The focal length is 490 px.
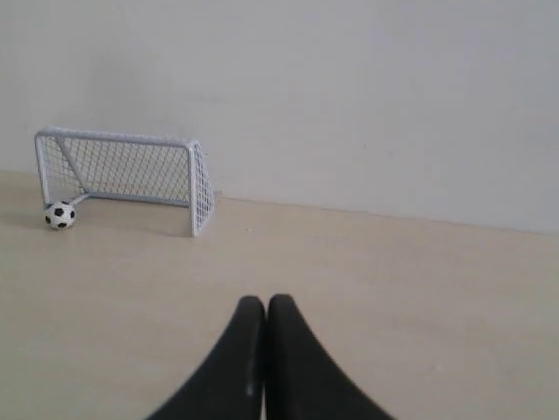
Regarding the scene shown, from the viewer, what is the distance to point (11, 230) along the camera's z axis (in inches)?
24.70

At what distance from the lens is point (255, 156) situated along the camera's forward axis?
2.302 feet

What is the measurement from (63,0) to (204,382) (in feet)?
2.347

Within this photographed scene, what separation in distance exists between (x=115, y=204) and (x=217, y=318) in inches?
12.45

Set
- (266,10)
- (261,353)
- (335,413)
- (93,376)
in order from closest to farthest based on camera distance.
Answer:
(335,413) < (261,353) < (93,376) < (266,10)

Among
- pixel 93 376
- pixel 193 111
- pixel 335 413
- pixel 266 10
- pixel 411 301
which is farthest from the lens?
pixel 193 111

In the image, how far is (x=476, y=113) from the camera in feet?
2.004

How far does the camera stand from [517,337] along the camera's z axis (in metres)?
0.463

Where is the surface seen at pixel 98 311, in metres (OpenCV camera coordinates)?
(-0.176, 0.098, 0.479)

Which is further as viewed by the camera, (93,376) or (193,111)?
(193,111)

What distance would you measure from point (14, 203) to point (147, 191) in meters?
0.187

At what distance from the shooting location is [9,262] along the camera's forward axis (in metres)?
0.557

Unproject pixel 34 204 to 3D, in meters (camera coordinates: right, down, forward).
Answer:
(-0.352, -0.008, 0.703)

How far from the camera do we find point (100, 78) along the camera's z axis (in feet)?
2.289

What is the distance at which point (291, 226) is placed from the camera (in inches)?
26.08

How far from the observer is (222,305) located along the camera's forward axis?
0.493m

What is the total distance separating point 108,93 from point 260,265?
35.2cm

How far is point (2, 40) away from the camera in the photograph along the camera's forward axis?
70.4 centimetres

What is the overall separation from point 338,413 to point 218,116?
0.642 meters

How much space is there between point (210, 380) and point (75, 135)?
576 mm

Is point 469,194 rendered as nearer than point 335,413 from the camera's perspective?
No

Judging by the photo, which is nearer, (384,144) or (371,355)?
(371,355)

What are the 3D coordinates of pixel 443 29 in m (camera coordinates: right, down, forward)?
(0.191, -0.211, 0.577)
